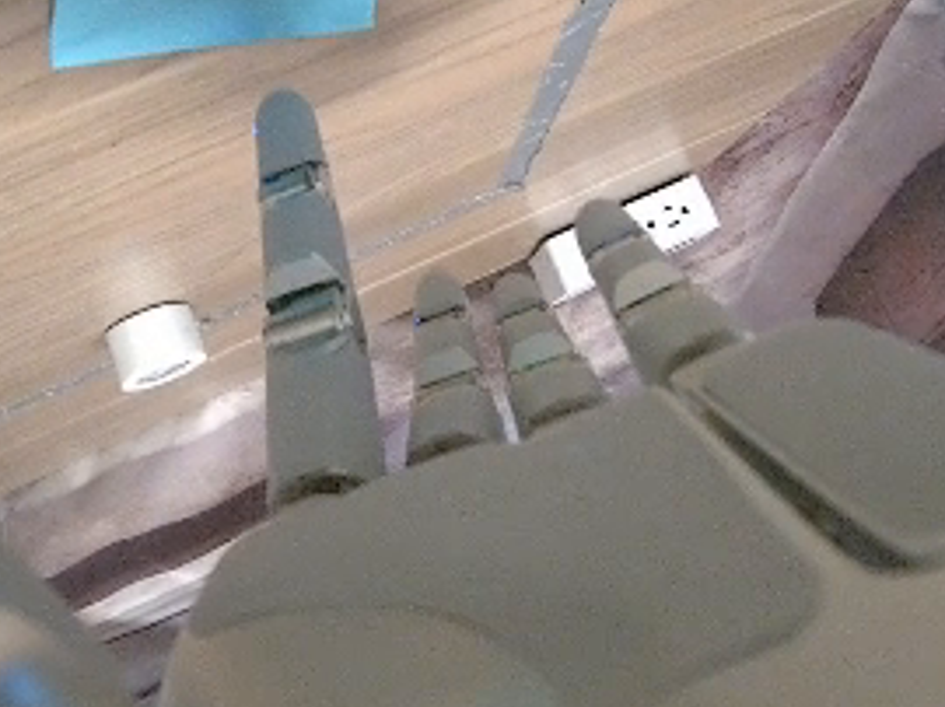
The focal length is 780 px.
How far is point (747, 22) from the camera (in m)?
0.334
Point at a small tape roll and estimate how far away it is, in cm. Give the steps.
Location: (155, 341)
Edges: (115, 359), (198, 331)
Size in pixels = sqrt((198 - 115)^2 + (359 - 331)^2) = 88 px
Actual size ≈ 3.8 cm
Depth = focal length * actual size / size in pixels = 780 * 3.8 / 88 = 33.7 cm
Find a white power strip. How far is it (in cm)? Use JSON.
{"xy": [677, 215], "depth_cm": 63.1}
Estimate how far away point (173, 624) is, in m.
0.642
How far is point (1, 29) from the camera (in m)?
0.149
